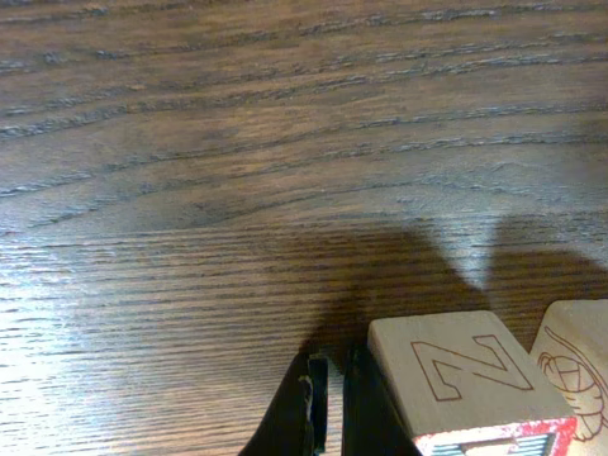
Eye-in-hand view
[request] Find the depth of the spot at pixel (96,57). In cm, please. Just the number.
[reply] 6.6
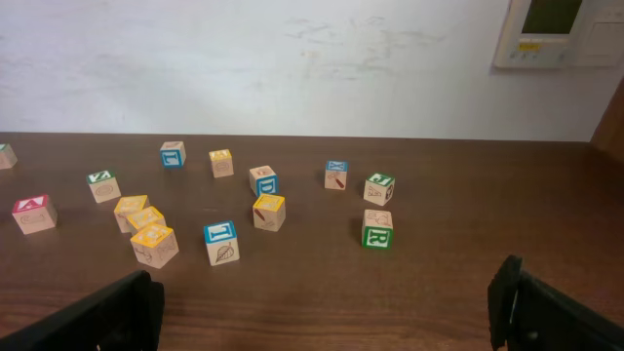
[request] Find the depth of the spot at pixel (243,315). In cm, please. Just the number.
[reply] 27.8
